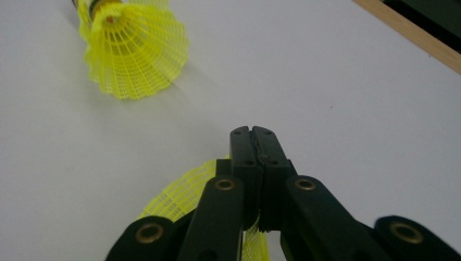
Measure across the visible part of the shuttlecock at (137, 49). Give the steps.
Physical span ~ 6.4 cm
Edge pixels: (87, 49), (187, 49)
Span in pixels = 187 - 87 = 100 px
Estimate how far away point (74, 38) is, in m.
0.181
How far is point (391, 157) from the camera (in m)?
0.195
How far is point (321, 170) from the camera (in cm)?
17.4
